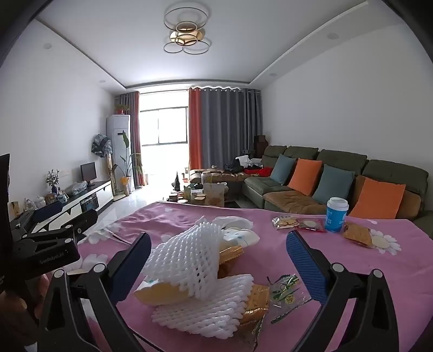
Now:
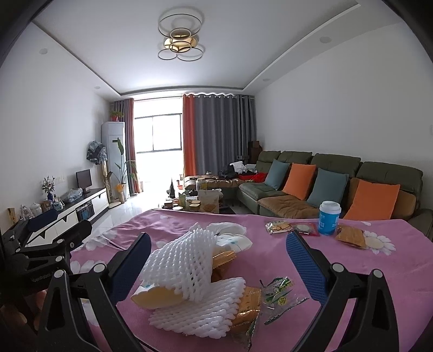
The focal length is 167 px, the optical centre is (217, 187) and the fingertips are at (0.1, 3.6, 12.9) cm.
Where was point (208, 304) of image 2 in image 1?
[215, 302]
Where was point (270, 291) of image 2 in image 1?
[277, 288]
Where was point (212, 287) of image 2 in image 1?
[218, 284]
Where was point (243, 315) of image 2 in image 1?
[250, 313]
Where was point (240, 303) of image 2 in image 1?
[248, 301]
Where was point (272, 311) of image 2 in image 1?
[278, 310]
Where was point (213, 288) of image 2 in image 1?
[219, 285]
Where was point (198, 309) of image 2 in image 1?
[204, 307]
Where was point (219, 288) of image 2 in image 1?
[226, 285]
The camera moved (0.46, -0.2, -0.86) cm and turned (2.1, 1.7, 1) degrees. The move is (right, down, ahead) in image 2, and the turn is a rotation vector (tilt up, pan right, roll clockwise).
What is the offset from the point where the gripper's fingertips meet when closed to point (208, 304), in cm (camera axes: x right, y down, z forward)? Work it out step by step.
Same point in image 1: (215, 302)
Lens distortion: too large to triangulate
Depth ≈ 13.2 cm
Right of the camera ≈ -0.9 cm
Down from the camera ≈ 11.4 cm
From the fingertips = (right, down, depth) - fingertips = (-0.9, 11.4, 13.2) - (0.1, 3.6, 12.9) = (-1.0, 7.8, 0.3) cm
Would closing now pinch that exact spot? no
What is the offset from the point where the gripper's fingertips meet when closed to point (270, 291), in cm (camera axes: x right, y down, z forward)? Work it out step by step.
Same point in image 1: (277, 288)
Lens distortion: too large to triangulate
Depth ≈ 19.4 cm
Right of the camera ≈ 7.5 cm
Down from the camera ≈ 14.7 cm
From the fingertips = (right, down, depth) - fingertips = (7.5, 14.7, 19.4) - (0.1, 3.6, 12.9) = (7.4, 11.1, 6.5) cm
Would closing now pinch that exact spot? no
